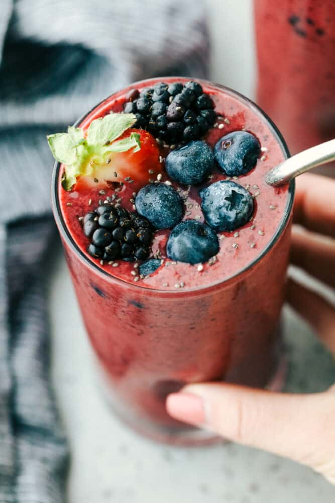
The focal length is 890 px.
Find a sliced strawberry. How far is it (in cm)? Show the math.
Location: (127, 165)
Edges: (74, 188), (159, 150)
Span in pixels = √((159 − 74)² + (188 − 150)²) = 93 px
Real span ≈ 2.9 cm
Distance = focal length × real span / span in pixels = 890 × 2.9 / 93 = 27.8 cm
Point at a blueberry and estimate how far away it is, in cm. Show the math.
Location: (226, 205)
Edges: (200, 193), (250, 216)
Span in pixels = √((250 − 200)² + (216 − 193)²) = 55 px
Real span ≈ 1.7 cm
Distance = focal length × real span / span in pixels = 890 × 1.7 / 55 = 27.5 cm
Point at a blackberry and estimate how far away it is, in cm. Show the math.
Location: (173, 110)
Edges: (124, 104), (216, 116)
Span in pixels = √((216 − 124)² + (116 − 104)²) = 93 px
Real span ≈ 2.9 cm
Distance = focal length × real span / span in pixels = 890 × 2.9 / 93 = 27.8 cm
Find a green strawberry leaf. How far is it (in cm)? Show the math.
Location: (92, 146)
Edges: (59, 162), (135, 120)
Span in pixels = √((135 − 59)² + (162 − 120)²) = 87 px
Real span ≈ 2.6 cm
Distance = focal length × real span / span in pixels = 890 × 2.6 / 87 = 26.6 cm
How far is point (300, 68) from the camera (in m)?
0.38
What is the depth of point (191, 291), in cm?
26.3
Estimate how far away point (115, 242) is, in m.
0.27
